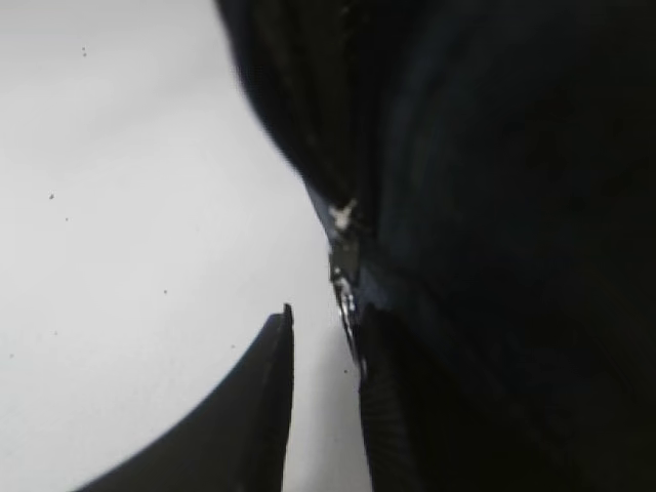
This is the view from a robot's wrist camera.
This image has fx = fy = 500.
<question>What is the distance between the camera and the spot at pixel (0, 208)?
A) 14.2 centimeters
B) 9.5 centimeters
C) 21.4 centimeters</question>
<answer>C)</answer>
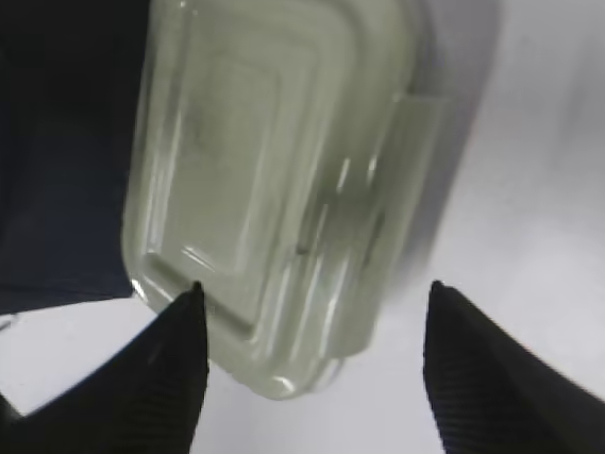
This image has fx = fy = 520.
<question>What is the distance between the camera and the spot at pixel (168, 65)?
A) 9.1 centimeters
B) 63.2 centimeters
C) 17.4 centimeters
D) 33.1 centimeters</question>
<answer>C)</answer>
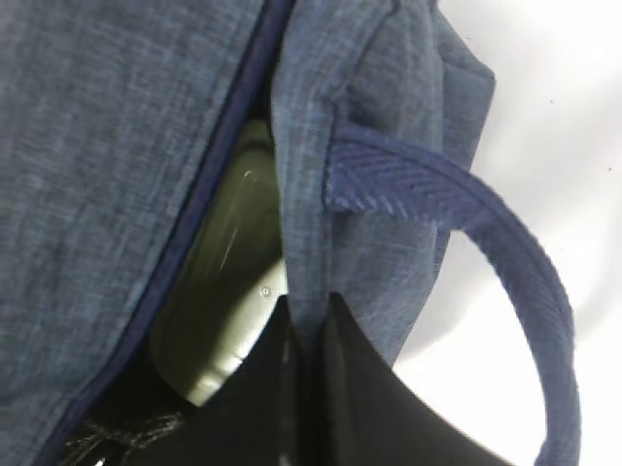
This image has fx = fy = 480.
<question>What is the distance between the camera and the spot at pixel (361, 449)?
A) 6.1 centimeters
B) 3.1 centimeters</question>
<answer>A)</answer>
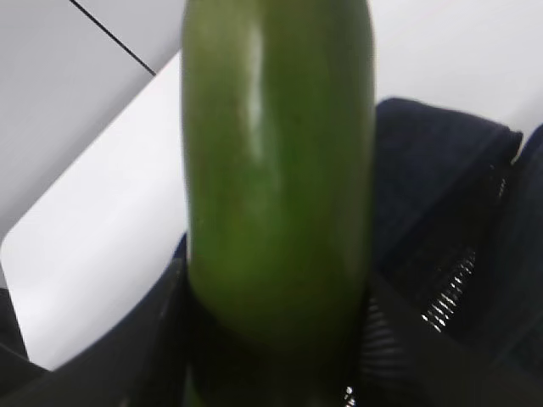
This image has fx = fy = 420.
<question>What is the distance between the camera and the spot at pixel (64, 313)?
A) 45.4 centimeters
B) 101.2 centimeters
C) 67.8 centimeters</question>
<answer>A)</answer>
